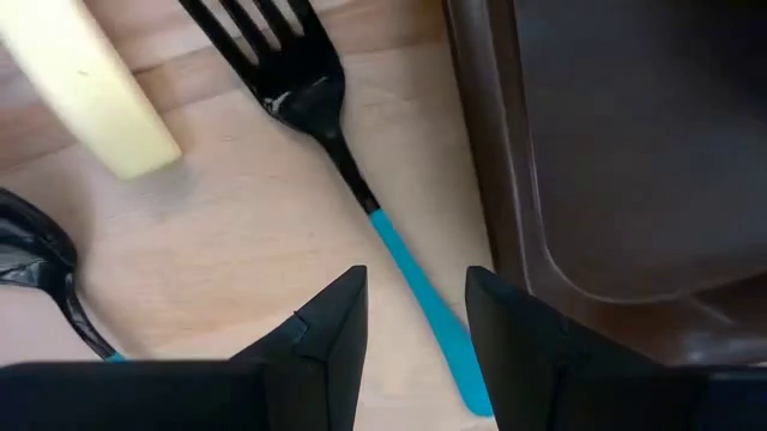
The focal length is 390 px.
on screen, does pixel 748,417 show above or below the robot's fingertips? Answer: Below.
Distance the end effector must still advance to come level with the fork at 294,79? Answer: ~1.6cm.
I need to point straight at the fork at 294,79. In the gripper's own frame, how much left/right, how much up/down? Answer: Left by 3.5cm; up by 5.5cm.
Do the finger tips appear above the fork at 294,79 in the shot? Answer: No.
